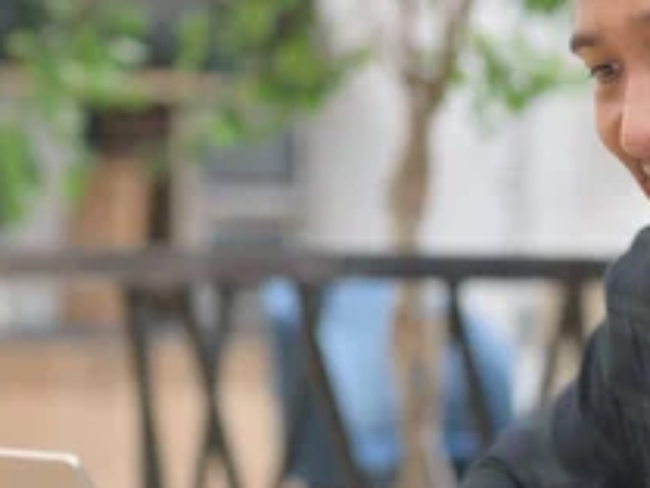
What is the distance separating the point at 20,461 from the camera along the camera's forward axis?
1369 mm

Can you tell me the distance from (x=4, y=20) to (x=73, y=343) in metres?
0.94

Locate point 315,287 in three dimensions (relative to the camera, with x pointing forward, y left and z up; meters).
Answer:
(3.88, 0.01, -0.06)

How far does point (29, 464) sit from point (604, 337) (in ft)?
2.28

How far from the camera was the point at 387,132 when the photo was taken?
30.3 feet

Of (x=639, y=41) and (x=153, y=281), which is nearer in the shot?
(x=639, y=41)

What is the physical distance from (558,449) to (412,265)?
5.73ft

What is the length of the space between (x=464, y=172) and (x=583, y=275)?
541cm

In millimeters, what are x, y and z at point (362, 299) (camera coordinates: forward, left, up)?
(7514, -93, -140)

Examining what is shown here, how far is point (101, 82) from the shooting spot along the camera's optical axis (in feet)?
20.0

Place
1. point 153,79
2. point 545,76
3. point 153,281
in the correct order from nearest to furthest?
point 153,281
point 545,76
point 153,79

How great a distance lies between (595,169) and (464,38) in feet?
15.4

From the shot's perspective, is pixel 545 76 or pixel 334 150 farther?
pixel 334 150

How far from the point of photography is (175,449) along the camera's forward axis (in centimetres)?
819

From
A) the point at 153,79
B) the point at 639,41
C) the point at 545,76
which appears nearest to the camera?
the point at 639,41

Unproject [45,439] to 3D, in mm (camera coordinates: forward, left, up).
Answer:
(7888, 736, -515)

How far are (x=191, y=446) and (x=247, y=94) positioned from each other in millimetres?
3306

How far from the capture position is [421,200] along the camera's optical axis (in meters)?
4.52

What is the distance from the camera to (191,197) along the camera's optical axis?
886cm

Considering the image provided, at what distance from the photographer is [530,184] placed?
9352 mm

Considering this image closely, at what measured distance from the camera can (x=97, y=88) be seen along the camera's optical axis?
6143 millimetres

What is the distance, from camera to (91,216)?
8867 mm
